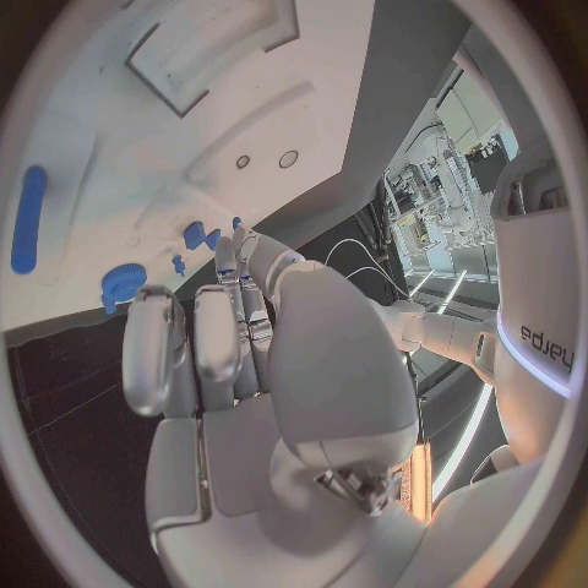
Guess how far the spot at pixel (240, 168) is from the lens. Report lengths in cm. Digits only. 13
What is the direct line distance between the spot at pixel (158, 252) and the spot at pixel (240, 168) (cm)? Digits only. 13
Is it the case that the spot at pixel (398, 308) is closer to the camera than the spot at pixel (158, 252)? Answer yes or no. no
Depth to the spot at pixel (157, 172), please. Report lengths in cm. Digits only. 8
Say whether the spot at pixel (142, 255) sits closer to the lens than the spot at pixel (418, 192) does. Answer yes or no. yes
